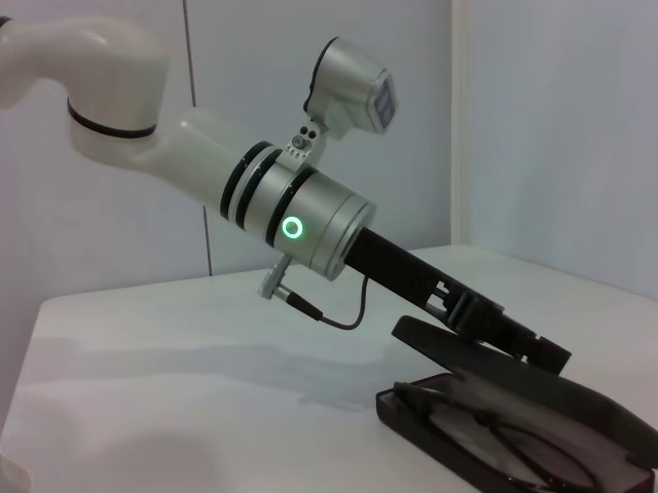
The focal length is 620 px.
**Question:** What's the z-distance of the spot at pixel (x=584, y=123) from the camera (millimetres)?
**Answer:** 692 mm

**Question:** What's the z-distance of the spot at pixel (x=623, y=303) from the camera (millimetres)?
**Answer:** 643 mm

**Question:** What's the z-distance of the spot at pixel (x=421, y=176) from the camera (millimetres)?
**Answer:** 920 mm

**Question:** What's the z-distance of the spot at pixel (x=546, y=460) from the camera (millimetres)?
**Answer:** 352 mm

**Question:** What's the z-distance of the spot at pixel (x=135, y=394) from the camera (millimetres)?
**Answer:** 482 mm

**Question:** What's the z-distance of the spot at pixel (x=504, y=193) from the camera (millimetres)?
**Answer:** 843 mm

